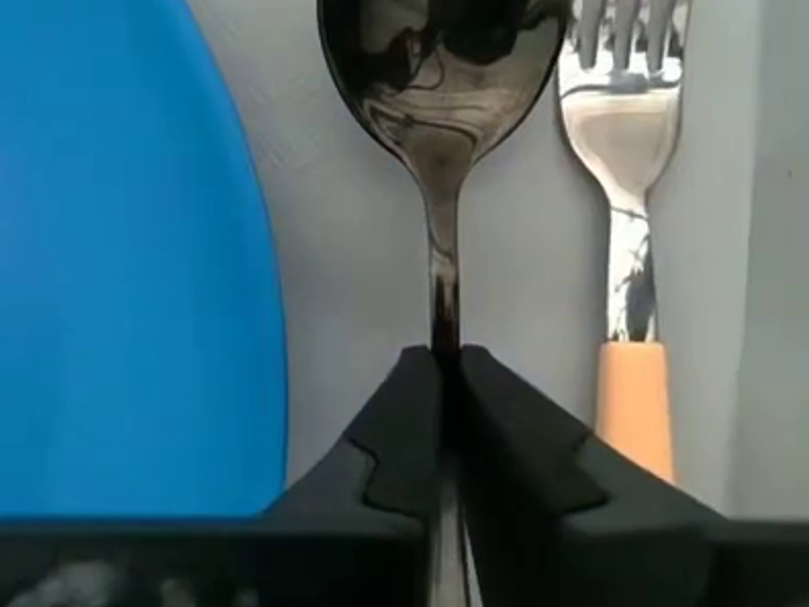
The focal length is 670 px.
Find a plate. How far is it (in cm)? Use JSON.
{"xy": [11, 358], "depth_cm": 12.4}
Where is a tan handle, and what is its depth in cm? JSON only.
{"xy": [634, 415], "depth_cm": 13.1}
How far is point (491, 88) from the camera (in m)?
0.11
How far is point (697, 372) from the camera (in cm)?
14.0
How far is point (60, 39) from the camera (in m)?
0.12
